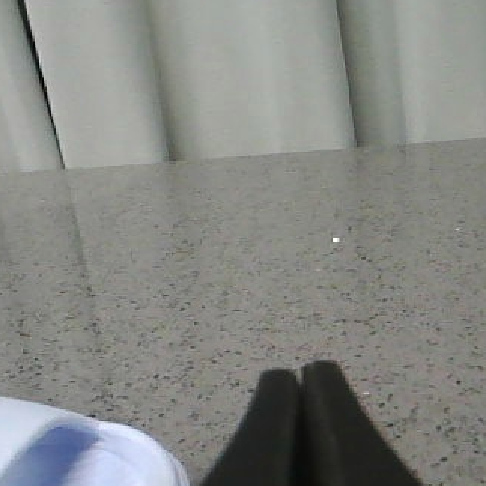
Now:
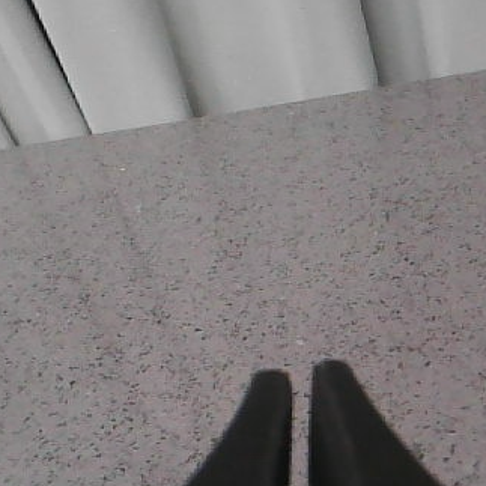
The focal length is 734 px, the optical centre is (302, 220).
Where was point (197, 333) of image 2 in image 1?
[132, 304]
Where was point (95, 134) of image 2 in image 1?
[68, 168]
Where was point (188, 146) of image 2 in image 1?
[159, 179]
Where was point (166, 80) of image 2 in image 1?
[148, 121]
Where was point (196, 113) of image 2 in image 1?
[173, 158]
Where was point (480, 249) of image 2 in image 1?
[440, 253]
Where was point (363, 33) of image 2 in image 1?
[345, 94]
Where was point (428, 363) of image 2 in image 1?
[373, 332]
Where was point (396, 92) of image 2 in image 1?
[372, 151]
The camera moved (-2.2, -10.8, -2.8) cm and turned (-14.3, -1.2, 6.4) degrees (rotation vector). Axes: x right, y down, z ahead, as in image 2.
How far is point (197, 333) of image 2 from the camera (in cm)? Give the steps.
Match in image 1: (132, 304)
Lens distortion: small
With the camera's turn undone = (132, 304) rotated by (14.3, 1.2, -6.4) degrees = (148, 138)
Parallax in y = 138 − 333 = -195 px
Pixels from centre = 138 − 220 = -82 px
Depth = (focal length × move down − pixels from centre × move ahead) / parallax = (734 × (-10.8) − (-82) × (-2.8)) / (-195) = (-7927.2 − 229.6) / (-195) = -8156.8 / (-195) = 41.8 cm
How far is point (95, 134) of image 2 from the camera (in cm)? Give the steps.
Match in image 1: (68, 168)
Lens distortion: small
With the camera's turn undone = (68, 168) rotated by (14.3, 1.2, -6.4) degrees = (60, 5)
Parallax in y = 5 − 134 = -129 px
Pixels from centre = 5 − 220 = -215 px
Depth = (focal length × move down − pixels from centre × move ahead) / parallax = (734 × (-10.8) − (-215) × (-2.8)) / (-129) = (-7927.2 − 602) / (-129) = -8529.2 / (-129) = 66.1 cm
